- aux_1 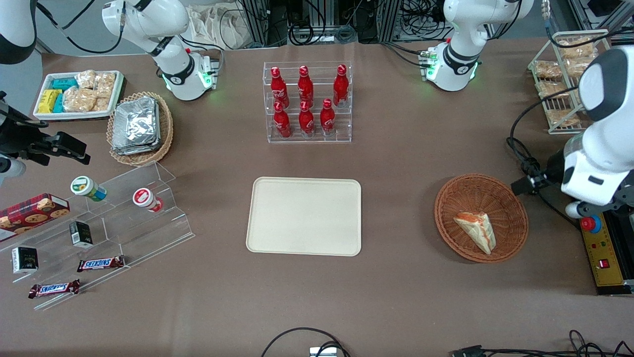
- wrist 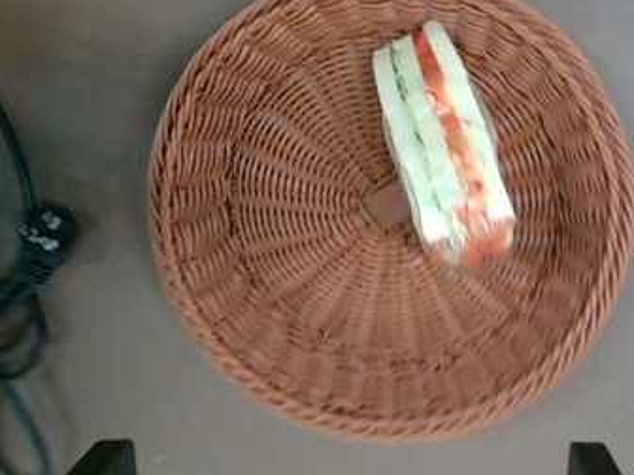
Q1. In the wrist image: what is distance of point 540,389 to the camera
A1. 439mm

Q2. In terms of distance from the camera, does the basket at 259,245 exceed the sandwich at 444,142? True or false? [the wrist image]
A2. true

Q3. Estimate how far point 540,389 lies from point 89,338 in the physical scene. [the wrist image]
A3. 318mm

